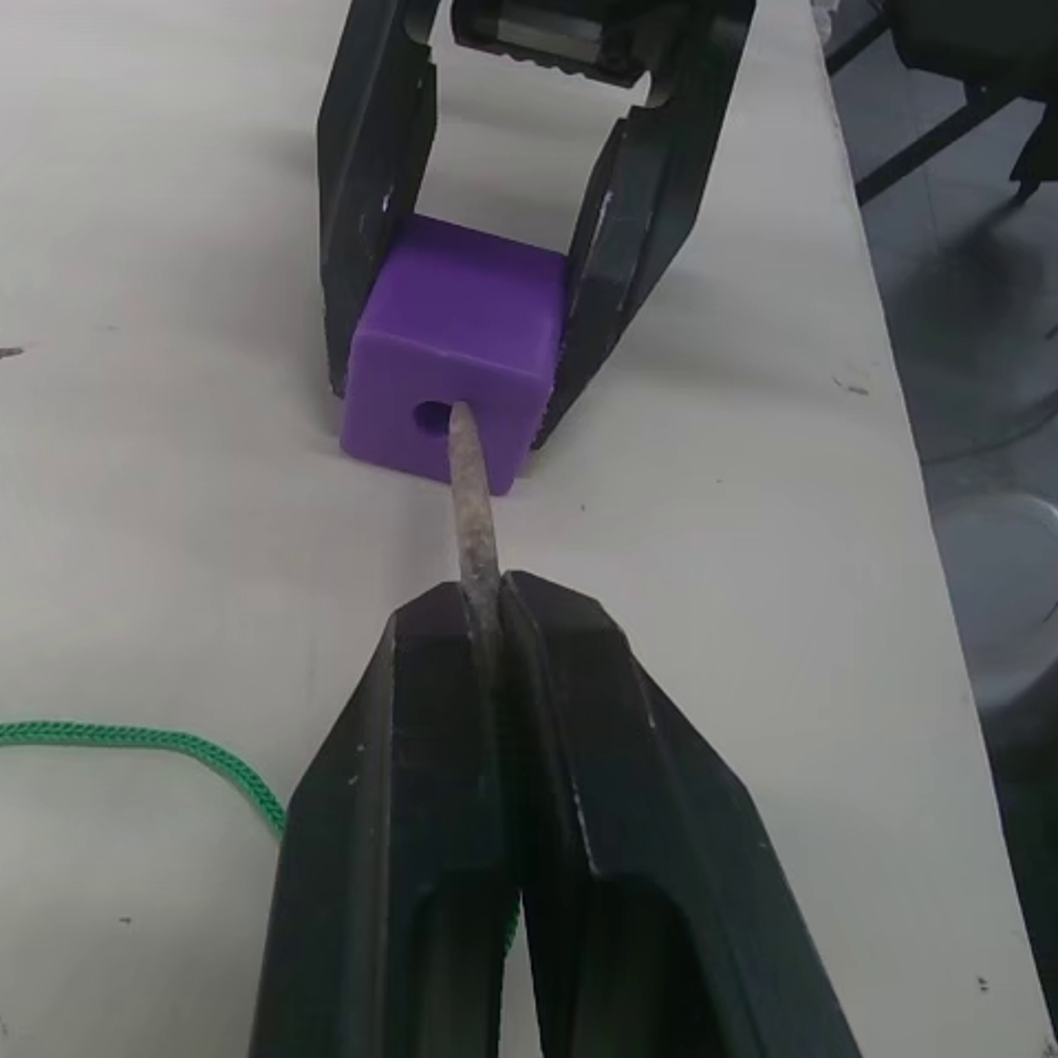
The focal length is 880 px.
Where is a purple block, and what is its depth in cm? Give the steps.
Location: (463, 314)
Opposite edges: (421, 475), (487, 235)
Size in the image = √((487 − 421)² + (475 − 235)²) = 249 px
True size ≈ 4.2 cm
Depth = focal length × true size ÷ size in the image = 880 × 4.2 ÷ 249 = 14.8 cm
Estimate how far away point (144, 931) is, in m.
0.106
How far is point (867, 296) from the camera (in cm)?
19.8
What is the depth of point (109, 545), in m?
0.136
